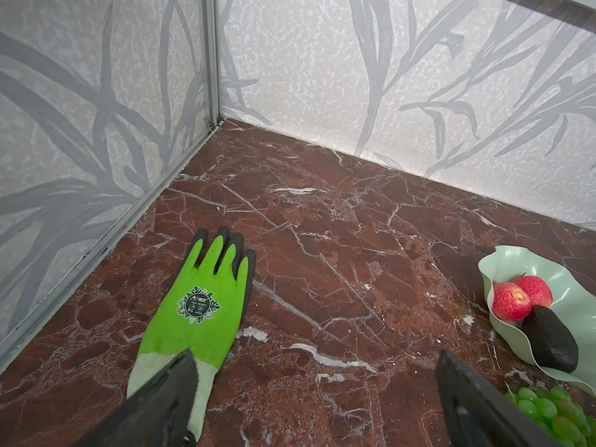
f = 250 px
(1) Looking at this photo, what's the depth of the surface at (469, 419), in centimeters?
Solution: 7.2 cm
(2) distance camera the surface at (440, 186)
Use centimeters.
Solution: 63.0 cm
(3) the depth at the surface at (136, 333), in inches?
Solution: 11.9 in
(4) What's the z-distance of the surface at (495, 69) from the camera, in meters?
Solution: 0.499 m
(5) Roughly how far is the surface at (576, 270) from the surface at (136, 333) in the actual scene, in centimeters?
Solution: 83.4 cm
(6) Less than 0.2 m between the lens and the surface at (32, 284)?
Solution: no
